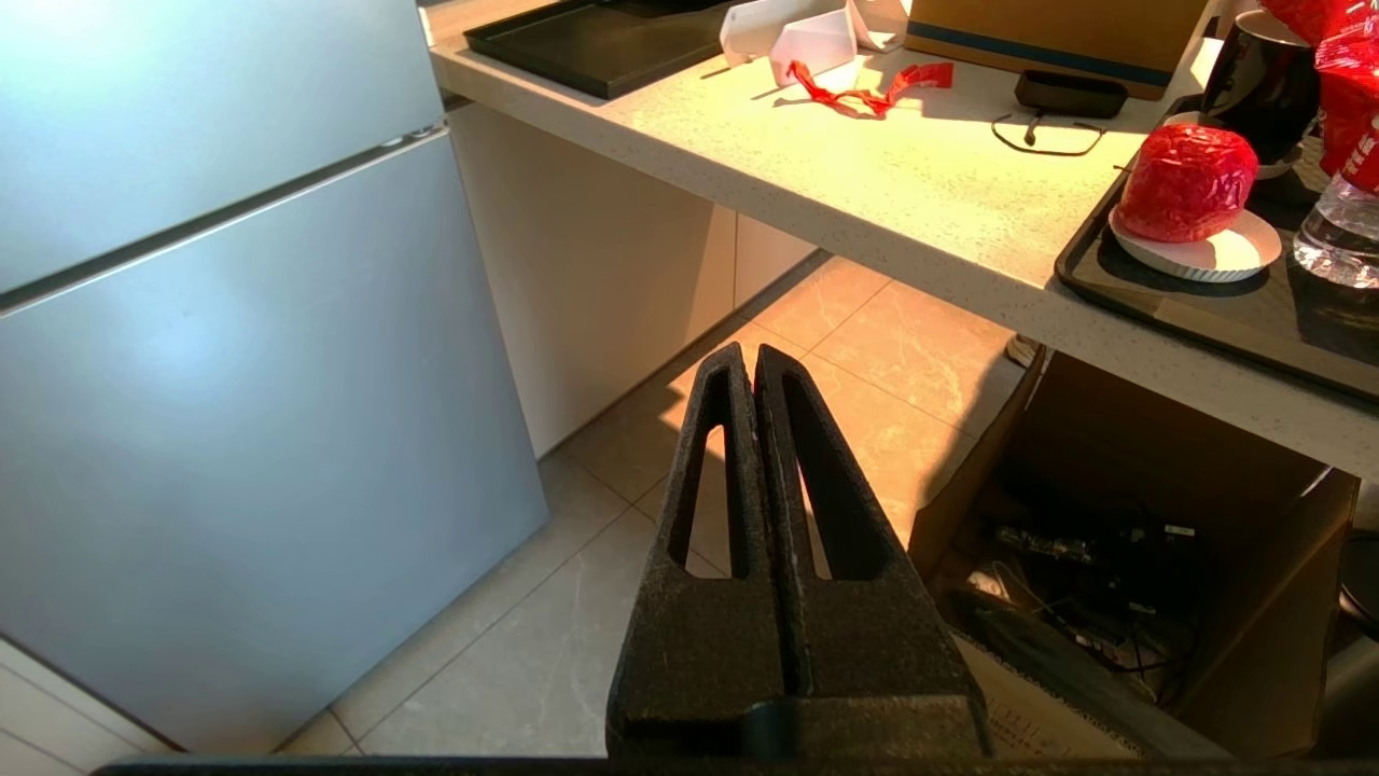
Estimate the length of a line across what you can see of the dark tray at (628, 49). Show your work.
Physical size ~ 27.4 cm
Endpoints: (473, 49), (720, 49)
Size in the image = 720 - 473 = 247 px
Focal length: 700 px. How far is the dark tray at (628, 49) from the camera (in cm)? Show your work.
Distance from the camera = focal length * physical size / size in the image = 700 * 27.4 / 247 = 77.7 cm
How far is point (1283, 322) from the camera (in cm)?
43.2
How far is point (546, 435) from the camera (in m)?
1.305
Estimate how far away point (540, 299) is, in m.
1.120
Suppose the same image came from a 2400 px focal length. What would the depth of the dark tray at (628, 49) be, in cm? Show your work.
Distance from the camera = focal length * physical size / size in the image = 2400 * 27.4 / 247 = 266.2 cm
